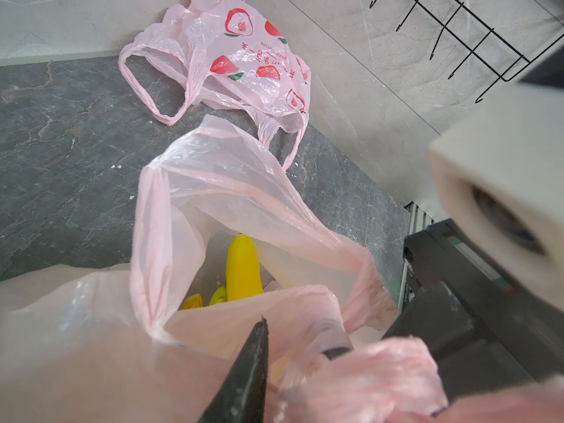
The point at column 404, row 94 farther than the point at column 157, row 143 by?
~0.174 meters
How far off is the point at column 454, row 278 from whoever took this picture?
~0.090 meters
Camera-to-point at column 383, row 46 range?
~0.536 meters
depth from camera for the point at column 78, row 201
~0.301 meters
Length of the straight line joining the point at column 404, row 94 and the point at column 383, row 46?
~0.120 meters
